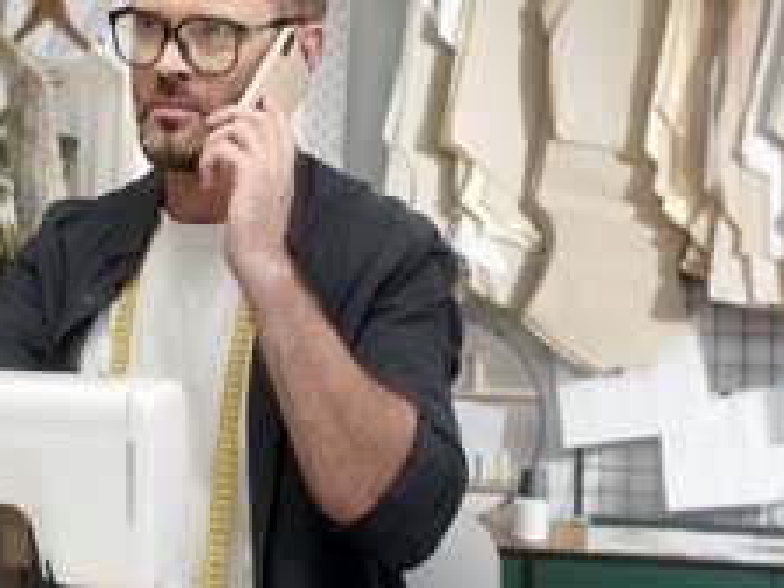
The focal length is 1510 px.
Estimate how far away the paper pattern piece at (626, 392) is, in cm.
321.9
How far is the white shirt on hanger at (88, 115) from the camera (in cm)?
274.6
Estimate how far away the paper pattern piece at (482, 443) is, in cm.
329.3
